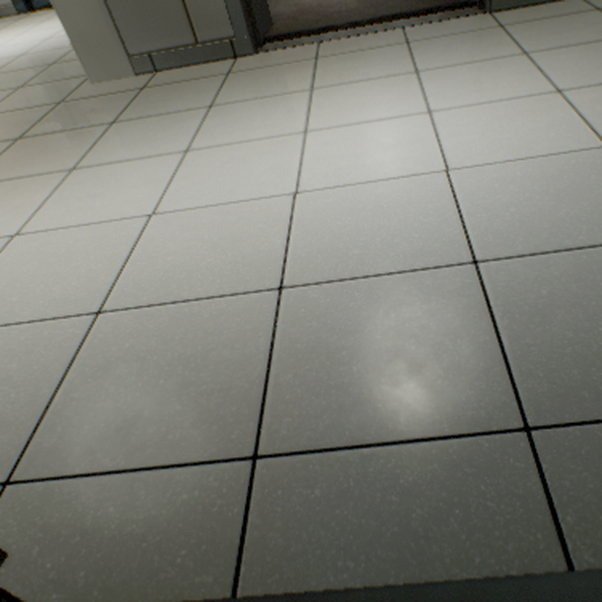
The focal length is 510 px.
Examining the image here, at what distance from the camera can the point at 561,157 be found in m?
1.53

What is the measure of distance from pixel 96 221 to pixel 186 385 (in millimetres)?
961

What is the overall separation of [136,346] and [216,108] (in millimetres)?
1620

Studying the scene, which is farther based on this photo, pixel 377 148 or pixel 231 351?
pixel 377 148

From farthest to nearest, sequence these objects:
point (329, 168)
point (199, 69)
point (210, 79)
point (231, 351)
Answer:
point (199, 69) → point (210, 79) → point (329, 168) → point (231, 351)

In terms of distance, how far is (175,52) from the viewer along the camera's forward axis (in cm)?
319

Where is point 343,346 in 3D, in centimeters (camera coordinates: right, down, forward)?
(10, 10, 113)

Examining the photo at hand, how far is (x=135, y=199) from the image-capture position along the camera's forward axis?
6.39ft

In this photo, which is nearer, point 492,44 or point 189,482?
point 189,482

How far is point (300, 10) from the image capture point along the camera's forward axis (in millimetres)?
3868

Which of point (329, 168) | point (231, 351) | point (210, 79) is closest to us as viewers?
point (231, 351)

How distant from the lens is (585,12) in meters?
2.56

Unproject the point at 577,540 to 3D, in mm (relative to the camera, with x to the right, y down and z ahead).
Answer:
(412, 356, 709)

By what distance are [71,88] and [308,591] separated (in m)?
3.44

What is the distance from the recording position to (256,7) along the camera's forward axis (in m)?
3.34

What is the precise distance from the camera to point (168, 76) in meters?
3.16

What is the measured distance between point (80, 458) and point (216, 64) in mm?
2690

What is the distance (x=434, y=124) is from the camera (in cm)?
191

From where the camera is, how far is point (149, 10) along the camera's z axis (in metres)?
3.07

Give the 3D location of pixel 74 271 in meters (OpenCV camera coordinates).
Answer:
(-0.67, -0.09, 1.65)

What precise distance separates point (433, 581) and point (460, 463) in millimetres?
212

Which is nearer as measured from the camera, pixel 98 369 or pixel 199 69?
pixel 98 369

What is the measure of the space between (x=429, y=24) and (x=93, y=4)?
1.89 m
